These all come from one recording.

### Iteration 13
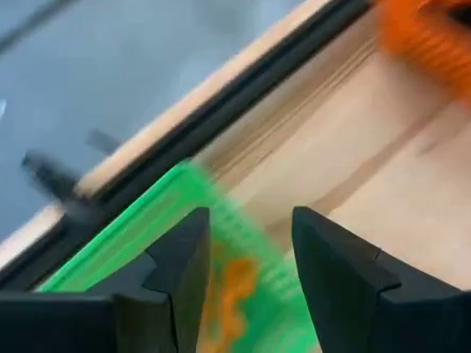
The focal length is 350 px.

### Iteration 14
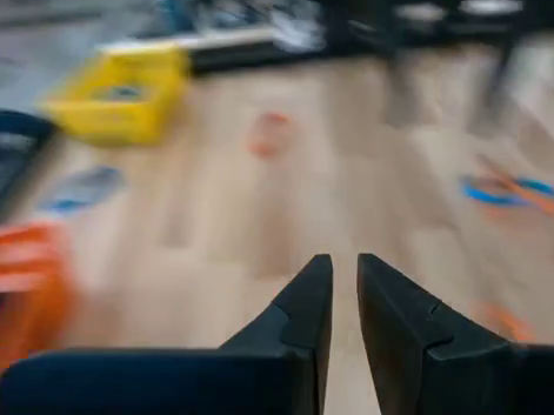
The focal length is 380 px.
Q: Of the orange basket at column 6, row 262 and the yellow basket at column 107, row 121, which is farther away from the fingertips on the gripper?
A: The yellow basket.
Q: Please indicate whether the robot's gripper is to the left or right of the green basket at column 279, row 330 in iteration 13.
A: Left.
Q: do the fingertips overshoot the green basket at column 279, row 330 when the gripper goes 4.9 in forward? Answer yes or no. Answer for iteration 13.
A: Yes.
